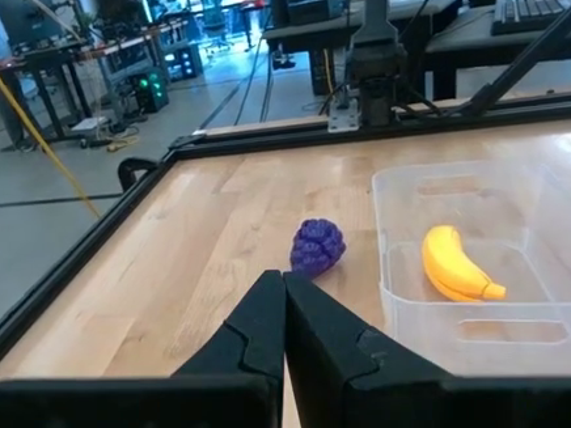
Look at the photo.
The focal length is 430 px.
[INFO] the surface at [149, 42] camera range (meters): 4.46
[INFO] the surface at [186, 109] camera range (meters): 4.19
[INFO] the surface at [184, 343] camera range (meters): 0.35
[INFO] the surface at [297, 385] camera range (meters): 0.09
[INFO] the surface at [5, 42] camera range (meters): 3.56
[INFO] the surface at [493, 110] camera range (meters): 0.68
